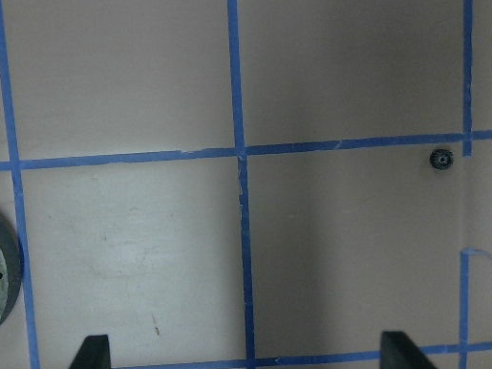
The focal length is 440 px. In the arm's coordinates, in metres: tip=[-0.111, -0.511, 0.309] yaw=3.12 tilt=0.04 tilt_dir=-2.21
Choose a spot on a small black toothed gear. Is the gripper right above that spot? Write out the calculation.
Small black toothed gear: at (441, 158)
Spot straight below the gripper: (214, 213)
Error right in the picture ≈ 0.242 m
Error up in the picture ≈ 0.054 m
Picture right, in the arm's axes = (cos(yaw), sin(yaw)) = (cos(3.12), sin(3.12)) = (-1.000, 0.022)
Picture up, in the arm's axes = (-sin(yaw), cos(yaw)) = (-0.022, -1.000)
Move = error right × picture right + error up × picture up = 0.242 × (-1.000, 0.022) + 0.054 × (-0.022, -1.000) = (-0.243, -0.049) m
New position = tip + move = (-0.111, -0.511) + (-0.243, -0.049) = (-0.354, -0.560) m
Distance to move = √((-0.243)² + (-0.049)²) = 0.248 m
Lined up (within 0.02 m)? 0.248 ≥ 0.02, so no
